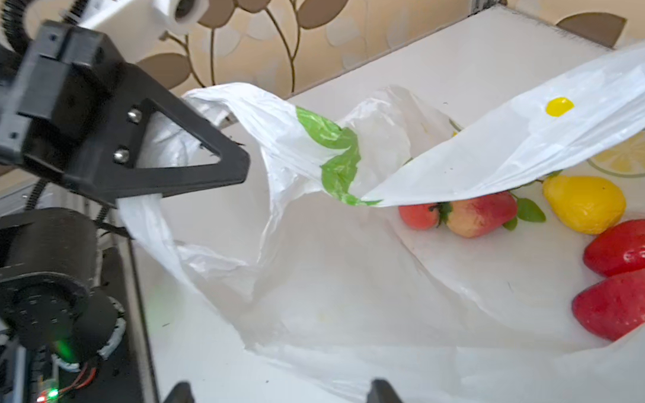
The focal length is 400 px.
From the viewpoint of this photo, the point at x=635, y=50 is 18.7 centimetres away.
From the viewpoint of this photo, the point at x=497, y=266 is 40.7 centimetres away.
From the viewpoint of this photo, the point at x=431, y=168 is 21.0 centimetres away.
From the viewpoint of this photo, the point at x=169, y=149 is 21.1 centimetres away.
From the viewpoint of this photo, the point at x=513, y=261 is 40.9 centimetres away.
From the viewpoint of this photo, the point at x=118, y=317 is 38.6 centimetres away.
